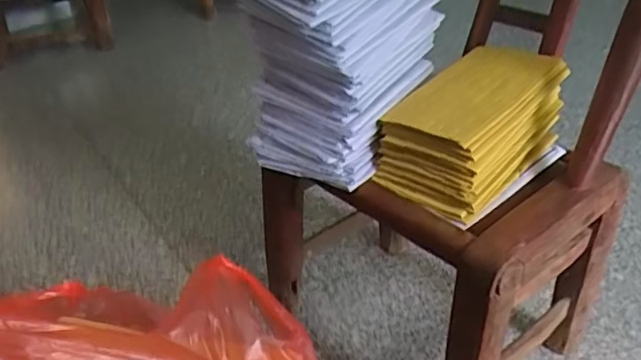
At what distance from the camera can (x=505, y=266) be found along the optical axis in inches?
21.91

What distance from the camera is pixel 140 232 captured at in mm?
1102

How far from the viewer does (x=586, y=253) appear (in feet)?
2.384

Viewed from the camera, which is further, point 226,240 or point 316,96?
point 226,240

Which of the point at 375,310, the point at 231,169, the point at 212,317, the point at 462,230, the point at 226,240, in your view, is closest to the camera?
the point at 462,230

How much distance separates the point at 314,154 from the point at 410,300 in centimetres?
37.2

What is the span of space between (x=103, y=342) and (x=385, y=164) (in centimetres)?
36.1

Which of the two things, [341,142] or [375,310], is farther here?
[375,310]

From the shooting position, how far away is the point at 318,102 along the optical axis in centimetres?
66.4

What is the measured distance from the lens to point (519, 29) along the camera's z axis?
2.736 feet

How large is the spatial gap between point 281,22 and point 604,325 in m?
0.664

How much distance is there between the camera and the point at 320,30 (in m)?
0.599

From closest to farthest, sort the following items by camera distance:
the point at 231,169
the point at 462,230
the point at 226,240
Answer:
the point at 462,230 < the point at 226,240 < the point at 231,169

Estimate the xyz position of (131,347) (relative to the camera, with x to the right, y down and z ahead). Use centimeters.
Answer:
(-19.8, 17.6, 61.9)

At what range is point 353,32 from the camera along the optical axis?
624 millimetres

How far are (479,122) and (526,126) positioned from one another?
2.85 inches

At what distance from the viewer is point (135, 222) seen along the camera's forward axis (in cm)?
110.8

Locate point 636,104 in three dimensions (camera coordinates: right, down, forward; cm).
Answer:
(80.2, -19.2, 149.8)

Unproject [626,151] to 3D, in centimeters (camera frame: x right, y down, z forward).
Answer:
(65.5, -6.1, 126.1)

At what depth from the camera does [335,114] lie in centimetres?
66.3

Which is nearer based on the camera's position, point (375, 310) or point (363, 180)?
point (363, 180)

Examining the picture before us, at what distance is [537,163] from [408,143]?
16.5cm

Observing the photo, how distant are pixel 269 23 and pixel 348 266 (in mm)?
518
